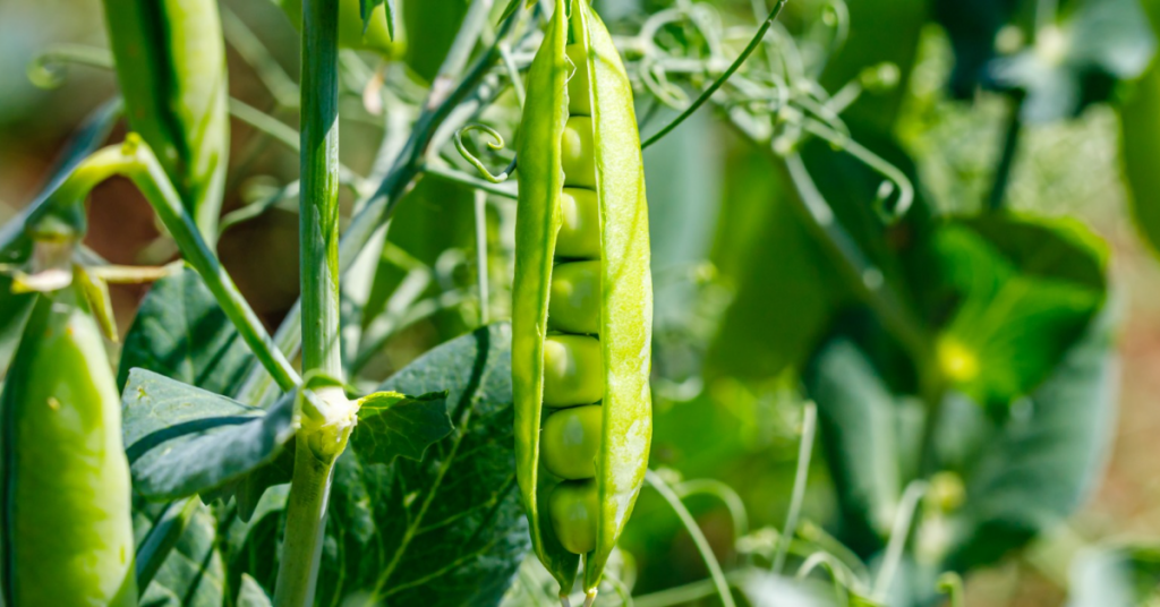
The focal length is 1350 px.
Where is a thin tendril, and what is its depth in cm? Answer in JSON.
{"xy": [798, 484], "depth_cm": 19.8}
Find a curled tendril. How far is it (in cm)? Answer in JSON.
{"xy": [875, 167], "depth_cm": 18.7}
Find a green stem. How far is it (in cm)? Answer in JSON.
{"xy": [482, 253], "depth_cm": 18.6}
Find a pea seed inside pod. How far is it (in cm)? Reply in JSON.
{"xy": [572, 441], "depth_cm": 15.2}
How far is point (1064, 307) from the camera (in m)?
0.272
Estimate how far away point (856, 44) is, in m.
0.281
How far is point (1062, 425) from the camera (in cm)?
28.4
